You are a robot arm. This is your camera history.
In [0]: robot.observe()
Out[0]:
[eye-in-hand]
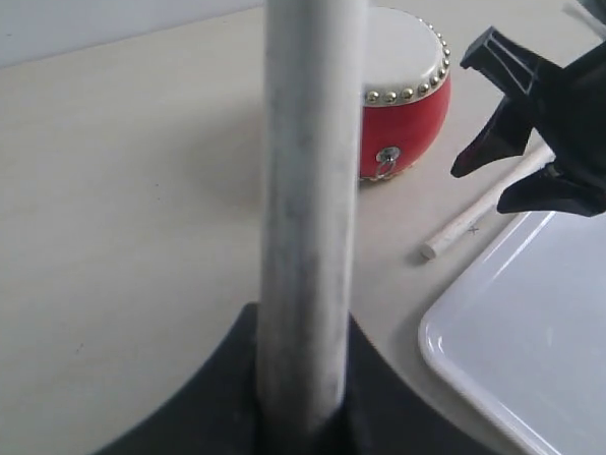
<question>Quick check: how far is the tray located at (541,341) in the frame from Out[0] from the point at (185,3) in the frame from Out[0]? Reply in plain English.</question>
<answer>It's about 50.3 centimetres.</answer>
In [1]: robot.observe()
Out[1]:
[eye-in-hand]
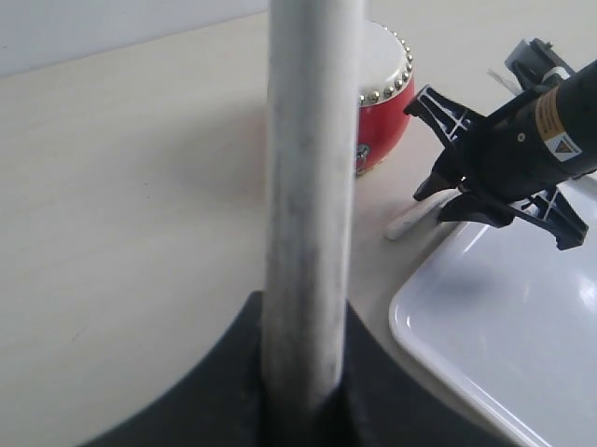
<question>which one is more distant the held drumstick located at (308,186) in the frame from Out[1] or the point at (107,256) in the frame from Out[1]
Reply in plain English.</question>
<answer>The point at (107,256) in the frame from Out[1], by depth.</answer>
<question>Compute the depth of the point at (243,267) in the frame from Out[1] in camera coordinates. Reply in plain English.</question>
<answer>Around 39.1 centimetres.</answer>
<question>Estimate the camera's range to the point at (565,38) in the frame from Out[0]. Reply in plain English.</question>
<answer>About 55.7 centimetres from the camera.</answer>
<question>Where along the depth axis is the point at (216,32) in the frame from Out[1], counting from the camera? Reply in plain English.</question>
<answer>It's roughly 59.7 centimetres from the lens.</answer>
